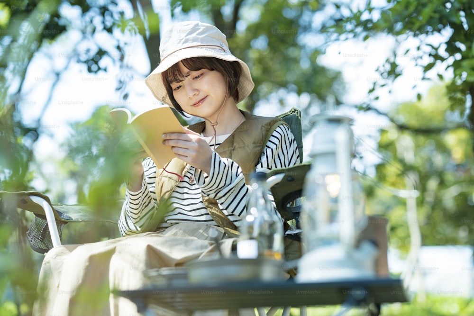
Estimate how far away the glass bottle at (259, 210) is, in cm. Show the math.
Opposite edges: (260, 171), (260, 257)
Physical size ≈ 25.7 cm
Size in pixels = 257 − 171 = 86 px
Focal length ≈ 530 px
Distance = focal length × physical size ÷ size in pixels = 530 × 25.7 ÷ 86 = 158.4 cm
